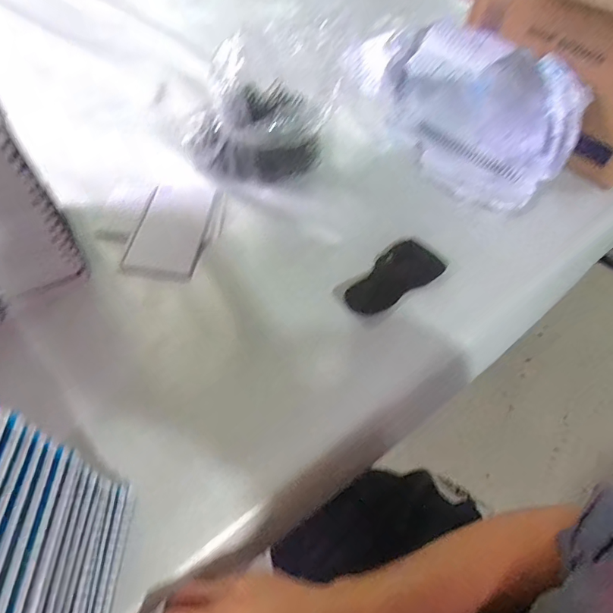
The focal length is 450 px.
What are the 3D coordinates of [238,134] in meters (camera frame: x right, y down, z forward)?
(-0.076, -0.192, 0.501)

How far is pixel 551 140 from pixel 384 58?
22.7 cm

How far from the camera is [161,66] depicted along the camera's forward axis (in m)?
0.761

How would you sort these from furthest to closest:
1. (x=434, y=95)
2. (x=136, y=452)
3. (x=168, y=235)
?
(x=434, y=95)
(x=168, y=235)
(x=136, y=452)

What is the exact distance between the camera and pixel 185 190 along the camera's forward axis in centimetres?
54.5

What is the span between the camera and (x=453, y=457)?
49.58 inches

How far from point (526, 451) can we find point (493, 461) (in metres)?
0.092

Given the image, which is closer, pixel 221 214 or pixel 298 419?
pixel 298 419

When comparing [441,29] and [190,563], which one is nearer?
[190,563]

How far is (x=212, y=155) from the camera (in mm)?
534

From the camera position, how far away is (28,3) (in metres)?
0.783

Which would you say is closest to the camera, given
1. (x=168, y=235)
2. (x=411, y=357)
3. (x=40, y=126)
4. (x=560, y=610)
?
(x=560, y=610)

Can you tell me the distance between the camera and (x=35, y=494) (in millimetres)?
234

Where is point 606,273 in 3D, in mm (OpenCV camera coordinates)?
(1041, -114, 1550)

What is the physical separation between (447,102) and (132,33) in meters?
0.579

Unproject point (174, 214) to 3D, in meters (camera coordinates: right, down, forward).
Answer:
(-0.153, -0.106, 0.515)

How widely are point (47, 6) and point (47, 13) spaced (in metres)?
0.023

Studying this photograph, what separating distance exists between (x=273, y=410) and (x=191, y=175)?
313 mm

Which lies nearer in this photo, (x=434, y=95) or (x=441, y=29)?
(x=441, y=29)

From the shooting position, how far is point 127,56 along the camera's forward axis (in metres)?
0.780

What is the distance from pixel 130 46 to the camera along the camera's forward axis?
0.787m

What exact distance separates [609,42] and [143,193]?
555 millimetres

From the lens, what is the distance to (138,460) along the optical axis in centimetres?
37.0
